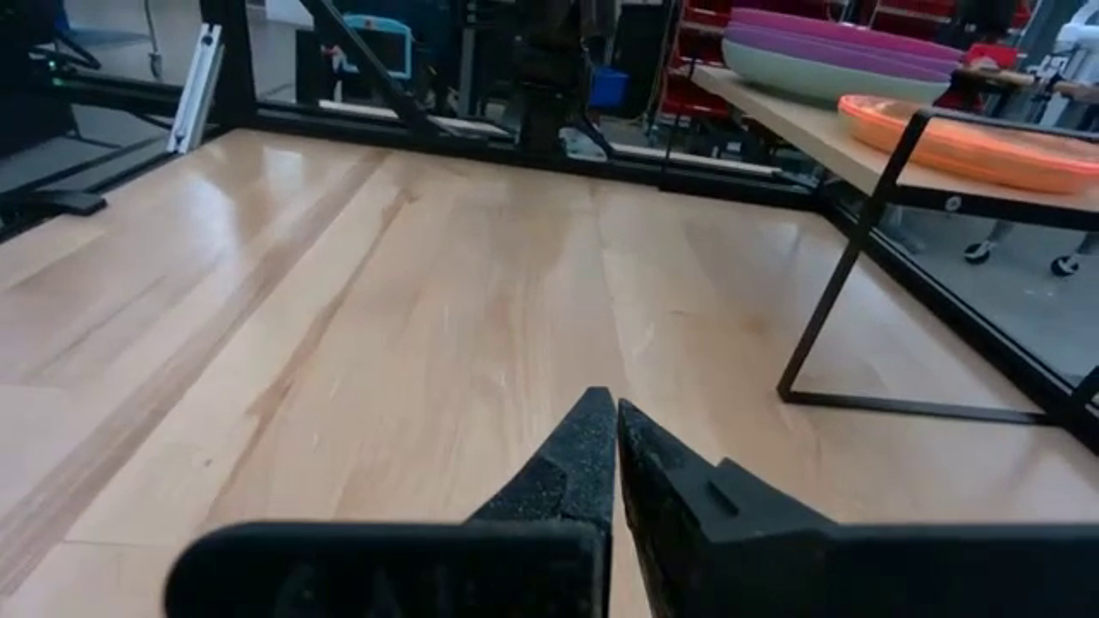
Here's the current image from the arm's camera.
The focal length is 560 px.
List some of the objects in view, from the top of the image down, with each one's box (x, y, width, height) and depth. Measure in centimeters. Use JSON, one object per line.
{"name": "purple bowl", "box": [725, 22, 233, 54], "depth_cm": 42.1}
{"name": "purple bowl", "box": [726, 26, 224, 56], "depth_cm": 42.4}
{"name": "light green bowl", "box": [723, 39, 227, 66], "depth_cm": 43.7}
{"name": "orange plate", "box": [840, 94, 259, 100], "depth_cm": 27.5}

